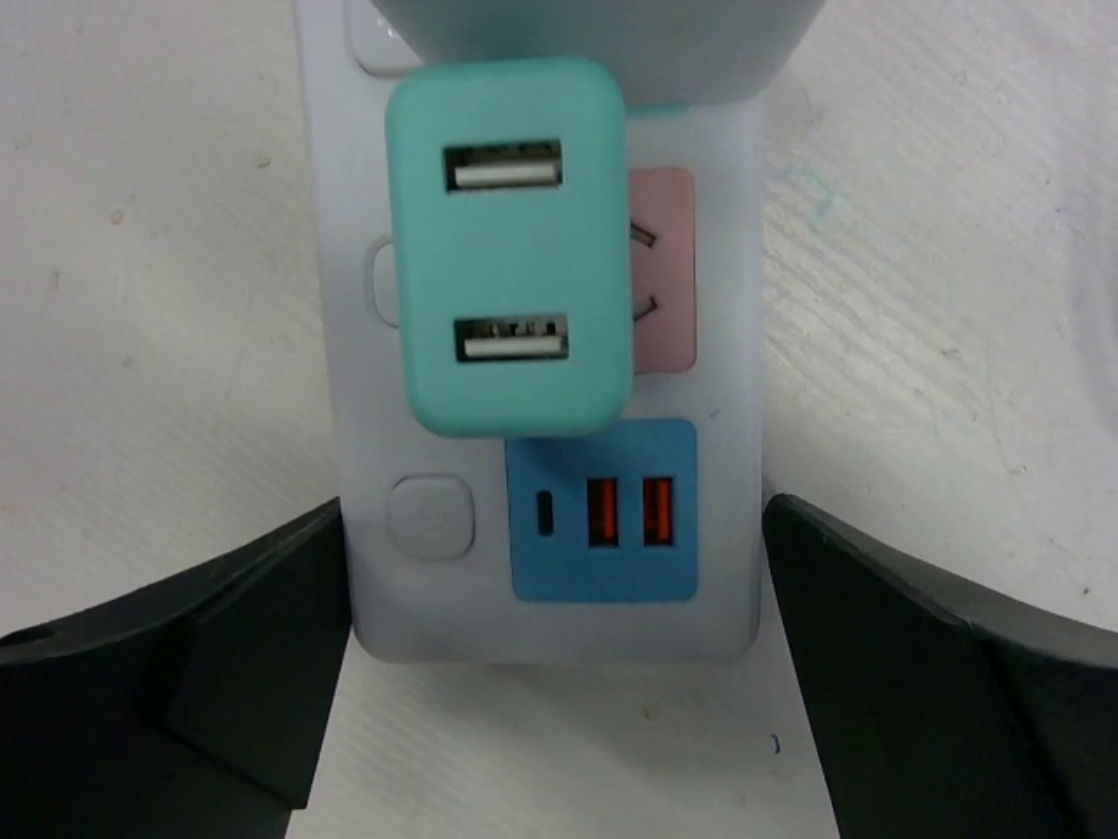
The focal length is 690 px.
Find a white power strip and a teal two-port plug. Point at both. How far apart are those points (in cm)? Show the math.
White power strip: pixel (425, 497), depth: about 12.2 cm
Teal two-port plug: pixel (507, 149), depth: about 7.5 cm
Offset in the image plane: about 4.7 cm
Depth offset = 12.2 - 7.5 = 4.7 cm
Distance = sqrt(offset in the image plane^2 + depth offset^2) = sqrt(4.7^2 + 4.7^2) = 6.6 cm
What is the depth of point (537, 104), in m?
0.073
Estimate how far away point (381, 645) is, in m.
0.130
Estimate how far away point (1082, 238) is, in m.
0.137
